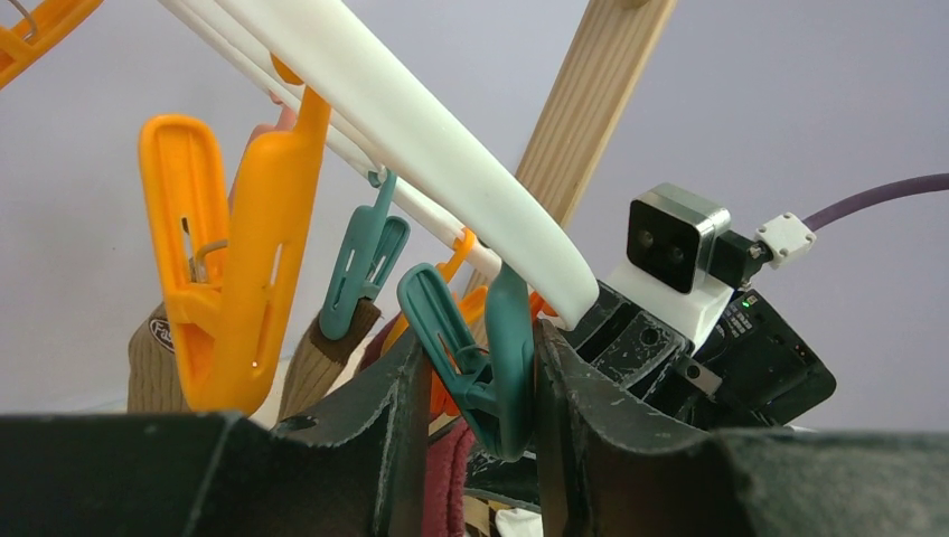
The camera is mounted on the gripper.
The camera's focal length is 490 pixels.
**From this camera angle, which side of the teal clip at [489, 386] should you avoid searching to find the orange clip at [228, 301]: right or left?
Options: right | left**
right

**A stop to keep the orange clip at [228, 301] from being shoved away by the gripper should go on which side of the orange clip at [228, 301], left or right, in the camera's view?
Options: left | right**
left

